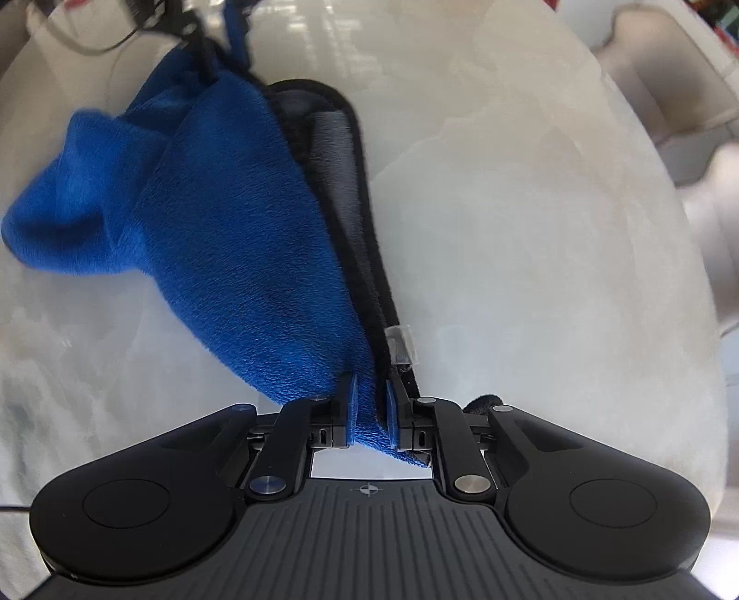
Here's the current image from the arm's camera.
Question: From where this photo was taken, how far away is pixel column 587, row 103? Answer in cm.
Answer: 31 centimetres

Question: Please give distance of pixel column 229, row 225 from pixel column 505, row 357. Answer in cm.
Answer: 18 centimetres

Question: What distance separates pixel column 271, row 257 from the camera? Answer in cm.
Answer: 15 centimetres

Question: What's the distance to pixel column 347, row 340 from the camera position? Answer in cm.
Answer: 14 centimetres

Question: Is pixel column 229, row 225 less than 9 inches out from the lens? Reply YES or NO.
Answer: YES

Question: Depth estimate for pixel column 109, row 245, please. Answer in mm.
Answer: 148 millimetres

